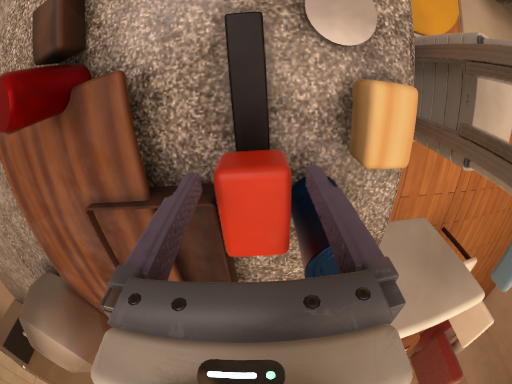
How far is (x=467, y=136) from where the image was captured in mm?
437

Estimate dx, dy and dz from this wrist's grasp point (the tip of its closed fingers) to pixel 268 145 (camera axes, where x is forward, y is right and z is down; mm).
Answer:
(49, 15, -36)

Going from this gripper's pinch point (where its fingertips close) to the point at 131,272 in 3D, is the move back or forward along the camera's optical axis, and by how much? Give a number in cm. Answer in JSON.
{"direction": "back", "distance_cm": 9.4}

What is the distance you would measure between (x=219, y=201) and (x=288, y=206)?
0.05 meters

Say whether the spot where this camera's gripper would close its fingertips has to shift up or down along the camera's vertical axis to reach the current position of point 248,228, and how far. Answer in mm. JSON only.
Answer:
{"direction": "down", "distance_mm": 41}

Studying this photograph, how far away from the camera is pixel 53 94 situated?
139 millimetres

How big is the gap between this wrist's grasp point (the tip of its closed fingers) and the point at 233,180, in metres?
0.02

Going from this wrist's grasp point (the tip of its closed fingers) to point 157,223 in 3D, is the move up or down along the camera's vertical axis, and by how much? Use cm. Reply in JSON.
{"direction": "down", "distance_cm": 2.7}

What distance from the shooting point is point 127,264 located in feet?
0.27

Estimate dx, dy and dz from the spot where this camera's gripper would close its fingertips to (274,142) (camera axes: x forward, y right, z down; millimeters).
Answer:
(72, 23, -44)

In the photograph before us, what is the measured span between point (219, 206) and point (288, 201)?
5.4 cm

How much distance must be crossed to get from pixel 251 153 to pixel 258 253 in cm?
8.9

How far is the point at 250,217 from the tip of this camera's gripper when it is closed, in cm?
3.2

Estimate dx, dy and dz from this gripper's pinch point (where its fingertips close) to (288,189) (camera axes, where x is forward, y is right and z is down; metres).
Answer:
(-0.002, 0.027, 0.009)

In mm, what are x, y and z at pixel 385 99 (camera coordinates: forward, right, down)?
(167, 118, -84)

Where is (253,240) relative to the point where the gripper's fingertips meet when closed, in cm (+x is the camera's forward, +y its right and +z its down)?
(2.0, 0.0, 5.2)

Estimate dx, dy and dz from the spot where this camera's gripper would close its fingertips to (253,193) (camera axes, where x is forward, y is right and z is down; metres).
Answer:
(-0.002, 0.000, 0.012)

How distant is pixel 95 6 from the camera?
14.7 centimetres

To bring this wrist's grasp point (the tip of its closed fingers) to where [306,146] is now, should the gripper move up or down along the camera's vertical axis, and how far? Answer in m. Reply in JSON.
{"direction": "up", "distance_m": 0.041}

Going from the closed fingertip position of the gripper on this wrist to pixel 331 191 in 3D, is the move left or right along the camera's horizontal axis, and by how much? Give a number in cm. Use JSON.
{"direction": "right", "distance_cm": 4.6}
